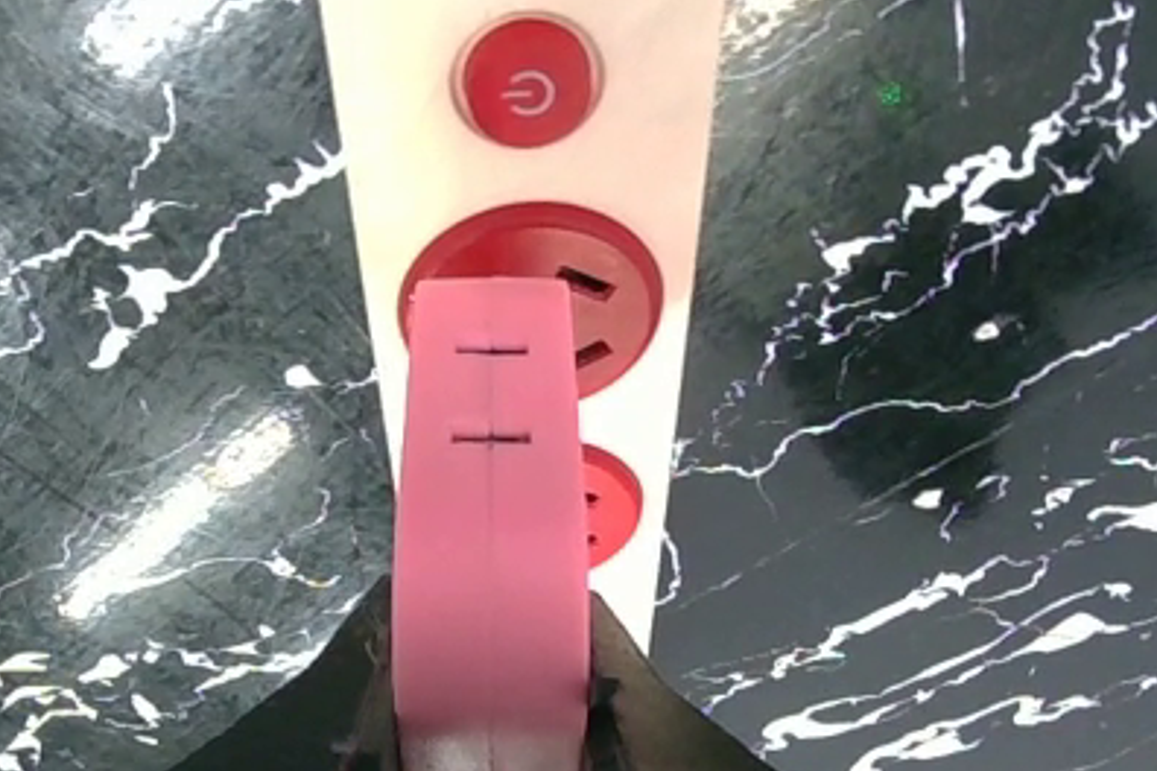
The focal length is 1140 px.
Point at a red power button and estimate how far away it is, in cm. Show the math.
Pixel: (530, 74)
Edge pixels: (460, 83), (597, 83)
Size in the image = 597 - 460 = 137 px
Physical size ≈ 1.6 cm
Distance from the camera = focal length * physical size / size in the image = 1140 * 1.6 / 137 = 13.3 cm
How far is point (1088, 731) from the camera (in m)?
0.34
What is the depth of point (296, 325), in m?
0.20
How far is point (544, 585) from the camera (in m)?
0.10
